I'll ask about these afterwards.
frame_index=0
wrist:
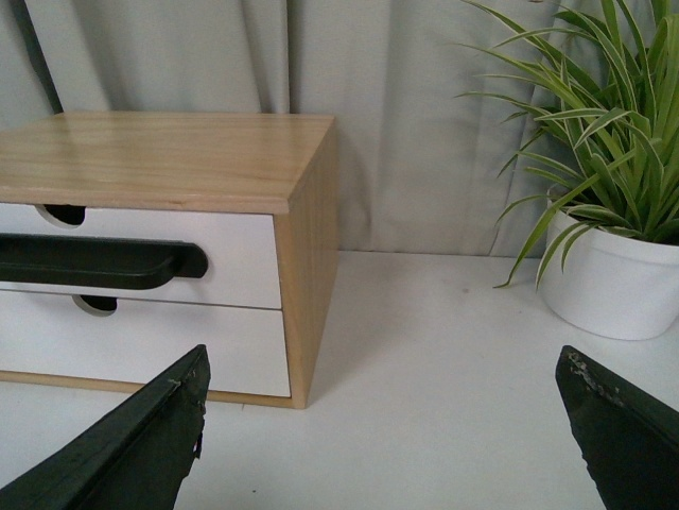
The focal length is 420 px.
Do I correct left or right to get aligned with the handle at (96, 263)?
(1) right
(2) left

2

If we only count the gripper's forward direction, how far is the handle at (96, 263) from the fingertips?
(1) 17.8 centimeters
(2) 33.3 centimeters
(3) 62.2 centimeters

1

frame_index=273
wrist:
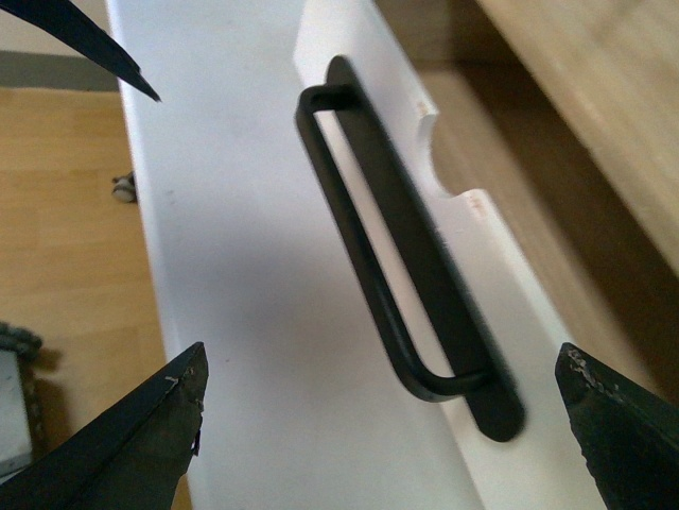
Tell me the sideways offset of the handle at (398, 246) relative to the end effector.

1.9 centimeters right

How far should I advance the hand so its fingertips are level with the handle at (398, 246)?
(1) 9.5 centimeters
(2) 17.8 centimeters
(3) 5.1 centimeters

1

